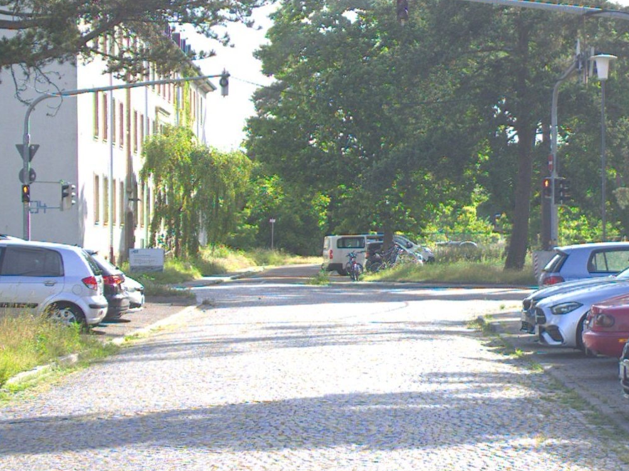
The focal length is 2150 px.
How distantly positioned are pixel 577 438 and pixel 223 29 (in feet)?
121

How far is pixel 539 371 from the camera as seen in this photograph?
85.5ft

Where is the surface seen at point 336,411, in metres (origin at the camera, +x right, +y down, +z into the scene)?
(0.19, 1.53, 18.77)

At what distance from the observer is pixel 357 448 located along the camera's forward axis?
15645 mm

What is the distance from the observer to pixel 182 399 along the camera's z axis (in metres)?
20.5

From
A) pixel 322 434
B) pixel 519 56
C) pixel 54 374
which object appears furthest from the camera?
pixel 519 56

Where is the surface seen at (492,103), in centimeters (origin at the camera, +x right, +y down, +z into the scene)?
(611, -453, 7366)

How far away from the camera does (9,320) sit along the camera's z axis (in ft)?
97.6

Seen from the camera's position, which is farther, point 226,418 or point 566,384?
point 566,384

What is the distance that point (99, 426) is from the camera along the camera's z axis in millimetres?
17582

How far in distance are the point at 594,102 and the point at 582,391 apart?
51.1 m

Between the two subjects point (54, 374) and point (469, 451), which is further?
point (54, 374)

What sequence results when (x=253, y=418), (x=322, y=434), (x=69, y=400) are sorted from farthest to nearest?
(x=69, y=400)
(x=253, y=418)
(x=322, y=434)

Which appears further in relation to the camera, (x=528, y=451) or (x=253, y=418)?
(x=253, y=418)

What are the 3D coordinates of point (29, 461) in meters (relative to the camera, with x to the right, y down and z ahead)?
(-1.98, 1.56, 14.96)

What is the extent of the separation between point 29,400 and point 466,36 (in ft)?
179

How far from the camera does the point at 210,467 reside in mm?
14157

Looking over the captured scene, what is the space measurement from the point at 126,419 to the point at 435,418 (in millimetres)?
2640

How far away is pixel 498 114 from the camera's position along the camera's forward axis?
76.7 meters

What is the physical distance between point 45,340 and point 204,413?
963 centimetres

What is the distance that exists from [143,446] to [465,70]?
5980cm

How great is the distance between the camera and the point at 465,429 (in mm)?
17452

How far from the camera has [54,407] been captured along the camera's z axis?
2017cm
